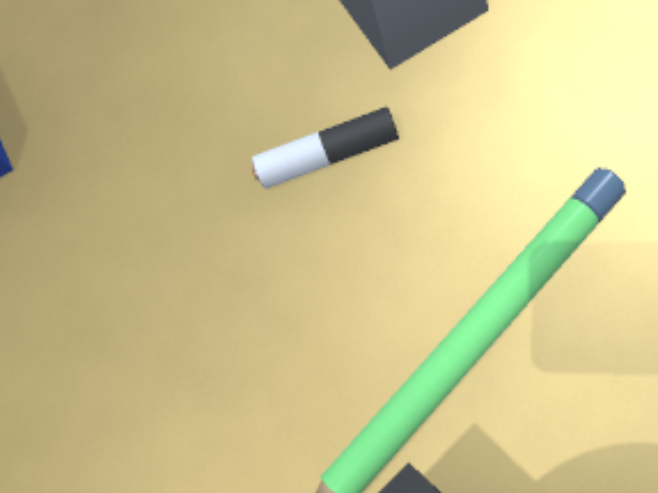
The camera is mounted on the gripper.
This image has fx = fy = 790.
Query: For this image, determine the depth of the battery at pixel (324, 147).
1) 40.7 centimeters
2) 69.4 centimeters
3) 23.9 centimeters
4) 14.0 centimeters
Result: 3
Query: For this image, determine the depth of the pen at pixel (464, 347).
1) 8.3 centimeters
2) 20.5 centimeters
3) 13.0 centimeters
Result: 2
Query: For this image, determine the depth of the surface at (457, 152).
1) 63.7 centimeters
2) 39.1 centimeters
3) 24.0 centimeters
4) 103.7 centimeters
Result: 3
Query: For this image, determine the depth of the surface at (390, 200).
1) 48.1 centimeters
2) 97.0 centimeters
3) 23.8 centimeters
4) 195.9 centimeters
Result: 3
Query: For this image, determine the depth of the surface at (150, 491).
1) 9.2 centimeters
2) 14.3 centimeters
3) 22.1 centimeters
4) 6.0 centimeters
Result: 3
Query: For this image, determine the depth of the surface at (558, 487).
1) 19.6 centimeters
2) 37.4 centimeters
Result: 1
